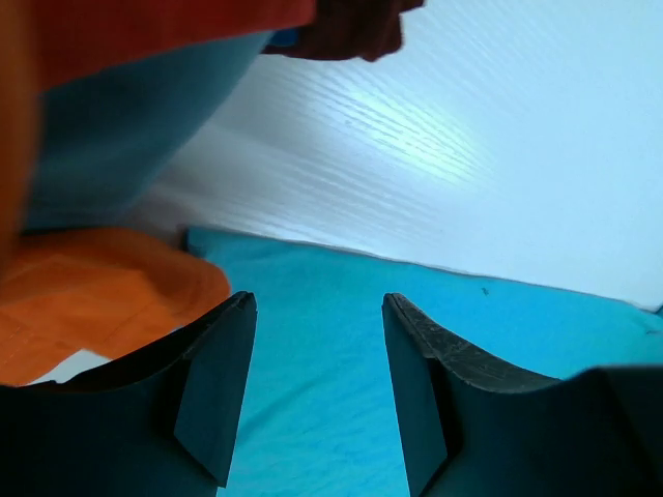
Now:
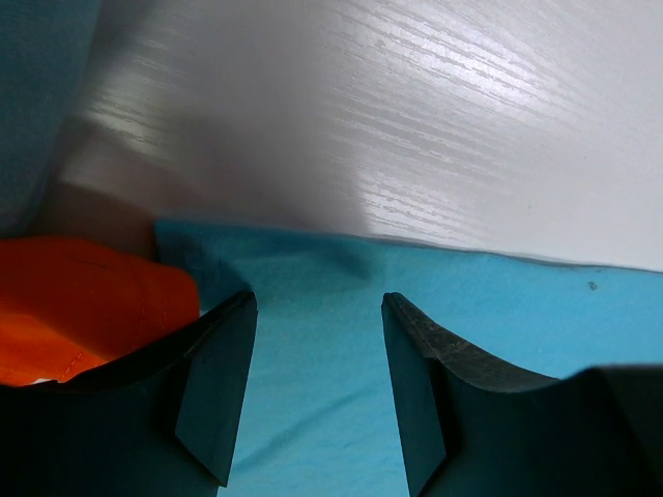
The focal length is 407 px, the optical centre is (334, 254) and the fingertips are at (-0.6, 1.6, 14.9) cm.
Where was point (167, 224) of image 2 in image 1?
[197, 229]
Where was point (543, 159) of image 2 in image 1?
[449, 200]
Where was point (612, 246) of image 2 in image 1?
[496, 262]
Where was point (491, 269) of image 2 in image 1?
[416, 276]
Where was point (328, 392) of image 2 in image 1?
[295, 378]
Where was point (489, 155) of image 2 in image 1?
[414, 196]
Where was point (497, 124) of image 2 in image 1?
[419, 175]
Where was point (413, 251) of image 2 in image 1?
[363, 259]
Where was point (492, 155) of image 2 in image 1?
[416, 196]
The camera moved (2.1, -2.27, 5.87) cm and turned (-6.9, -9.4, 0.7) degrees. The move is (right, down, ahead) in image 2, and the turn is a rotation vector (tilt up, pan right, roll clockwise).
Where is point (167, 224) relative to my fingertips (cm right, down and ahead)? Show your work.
Match in image 1: (197, 229)
Lens distortion: small
Corrected for the turn = (197, 229) rotated by (6.9, 9.4, -0.7) degrees = (266, 182)
Disparity in x = 266 - 167 = 99 px
Pixels from centre = 266 - 334 = -68 px
Depth = (focal length * move right - pixels from centre * move ahead) / disparity = (407 * 2.1 - (-68) * 5.87) / 99 = (854.7 - (-399.16)) / 99 = 1253.86 / 99 = 12.7 cm
Right of the camera = (x - centre x) * depth / focal length = (167 - 334) * 12.7 / 407 = -5.2 cm
Down from the camera = (y - centre y) * depth / focal length = (224 - 254) * 12.7 / 407 = -0.9 cm
From the fingertips = (right, down, depth) - fingertips = (-5.2, -0.9, 12.7) - (-0.6, 1.6, 14.9) = (-4.6, -2.5, -2.2) cm
Is that point where the fingertips would close? no
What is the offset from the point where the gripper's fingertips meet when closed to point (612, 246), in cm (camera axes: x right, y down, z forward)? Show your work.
Match in image 1: (496, 262)
Lens distortion: small
Corrected for the turn = (496, 262) rotated by (6.9, 9.4, -0.7) degrees = (581, 209)
Disparity in y = 209 - 246 = -37 px
Pixels from centre = 209 - 254 = -45 px
Depth = (focal length * move down - pixels from centre * move ahead) / disparity = (407 * (-2.27) - (-45) * 5.87) / (-37) = (-923.89 - (-264.15)) / (-37) = -659.74 / (-37) = 17.8 cm
Right of the camera ≈ 12.3 cm
Down from the camera ≈ -0.3 cm
From the fingertips = (right, down, depth) - fingertips = (12.3, -0.3, 17.8) - (-0.6, 1.6, 14.9) = (12.9, -1.9, 2.9) cm
Is that point where the fingertips would close? no
